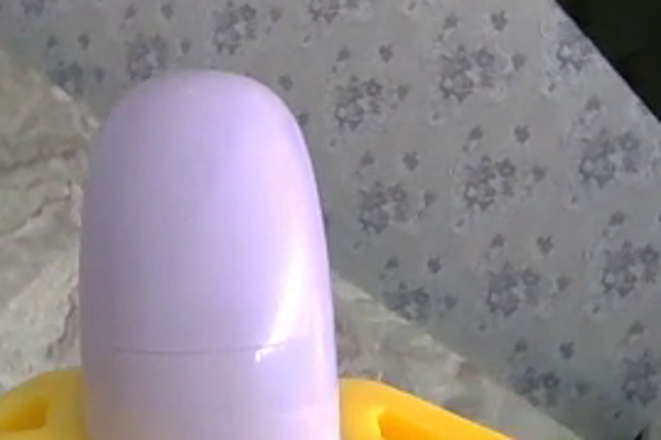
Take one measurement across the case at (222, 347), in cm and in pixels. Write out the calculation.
Actual size: about 1.9 cm
Opposite edges: (81, 358), (336, 340)
Size in the image = sqrt((336 - 81)^2 + (358 - 340)^2) = 256 px
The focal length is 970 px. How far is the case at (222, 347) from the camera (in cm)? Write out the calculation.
Distance = focal length * actual size / size in the image = 970 * 1.9 / 256 = 7.2 cm
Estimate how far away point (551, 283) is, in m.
0.73
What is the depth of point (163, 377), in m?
0.07
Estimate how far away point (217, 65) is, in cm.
79.8
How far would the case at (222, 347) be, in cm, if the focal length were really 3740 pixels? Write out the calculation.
Distance = focal length * actual size / size in the image = 3740 * 1.9 / 256 = 27.8 cm
